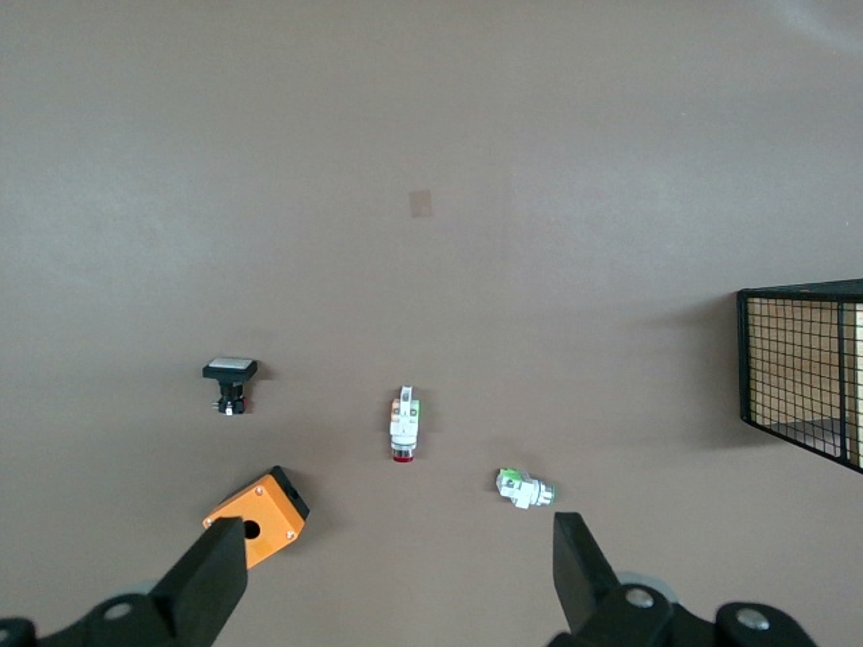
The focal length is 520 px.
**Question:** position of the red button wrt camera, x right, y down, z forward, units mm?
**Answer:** -35, 110, 576

